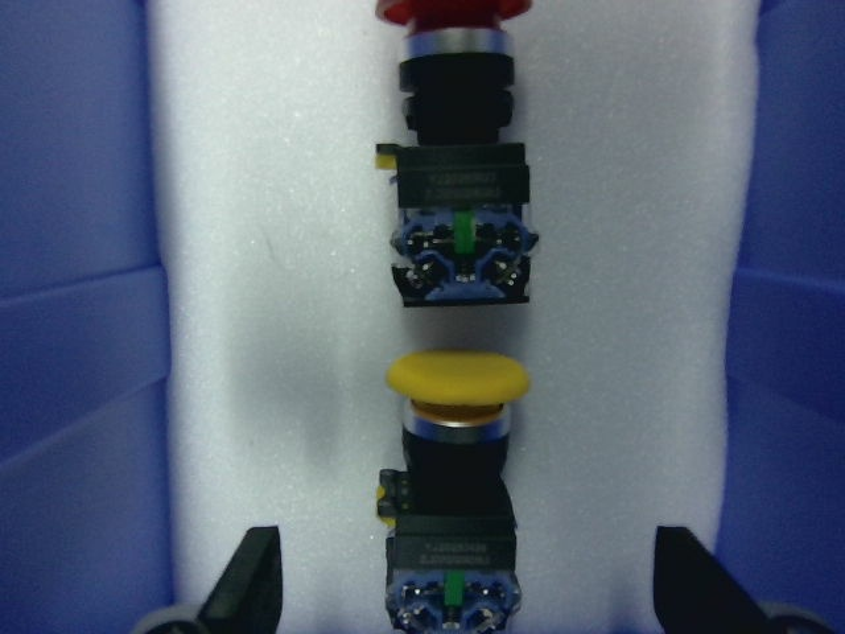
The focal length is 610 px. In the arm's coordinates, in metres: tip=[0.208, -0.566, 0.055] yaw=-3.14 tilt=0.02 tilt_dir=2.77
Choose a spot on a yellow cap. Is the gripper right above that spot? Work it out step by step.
Yellow cap: at (441, 377)
Where the gripper would land: (473, 536)
Gap right in the picture ~ -0.007 m
Gap up in the picture ~ 0.042 m
Picture right, in the arm's axes = (cos(yaw), sin(yaw)) = (cos(-3.14), sin(-3.14)) = (-1.000, -0.002)
Picture up, in the arm's axes = (-sin(yaw), cos(yaw)) = (0.002, -1.000)
Move = gap right * picture right + gap up * picture up = -0.007 * (-1.000, -0.002) + 0.042 * (0.002, -1.000) = (0.007, -0.042) m
New position = tip + move = (0.208, -0.566) + (0.007, -0.042) = (0.215, -0.608) m
Length of the move = sqrt(0.007**2 + (-0.042)**2) = 0.043 m
Lined up (within 0.02 m)? 0.043 >= 0.02, so no
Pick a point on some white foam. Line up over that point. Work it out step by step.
White foam: at (277, 95)
Where the gripper would land: (473, 536)
Gap right in the picture ~ -0.052 m
Gap up in the picture ~ 0.120 m
Picture right, in the arm's axes = (cos(yaw), sin(yaw)) = (cos(-3.14), sin(-3.14)) = (-1.000, -0.002)
Picture up, in the arm's axes = (-sin(yaw), cos(yaw)) = (0.002, -1.000)
Move = gap right * picture right + gap up * picture up = -0.052 * (-1.000, -0.002) + 0.120 * (0.002, -1.000) = (0.052, -0.120) m
New position = tip + move = (0.208, -0.566) + (0.052, -0.120) = (0.260, -0.686) m
Length of the move = sqrt(0.052**2 + (-0.120)**2) = 0.131 m
Lined up before the move (within 0.02 m)? 0.131 >= 0.02, so no
